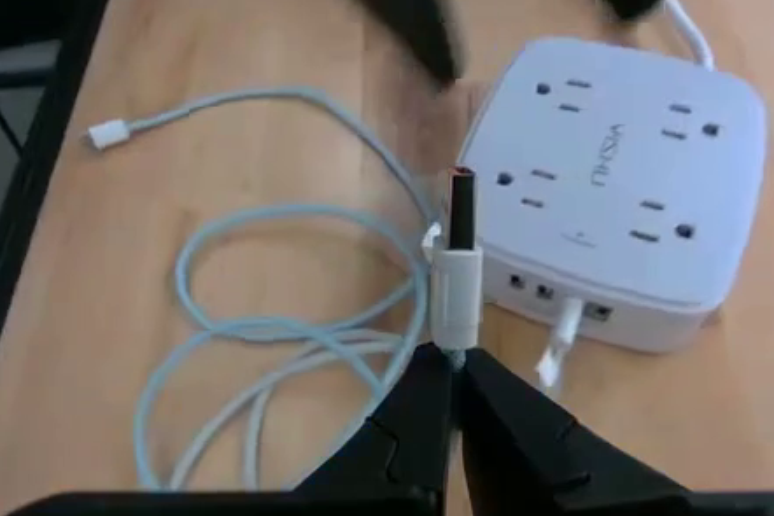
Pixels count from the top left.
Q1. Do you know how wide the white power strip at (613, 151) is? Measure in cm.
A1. A gripper closing on the white power strip at (613, 151) needs an opening of about 9.9 centimeters.

